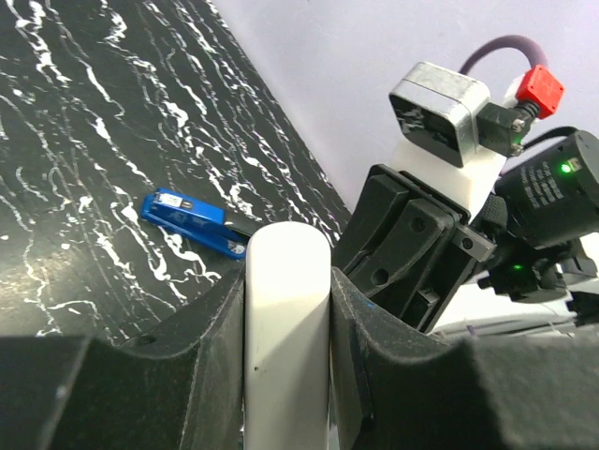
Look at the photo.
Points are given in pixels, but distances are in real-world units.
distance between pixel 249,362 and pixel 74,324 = 301 mm.
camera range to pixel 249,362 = 112 mm.
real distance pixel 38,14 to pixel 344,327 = 540 mm.
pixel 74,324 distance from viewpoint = 339 mm.
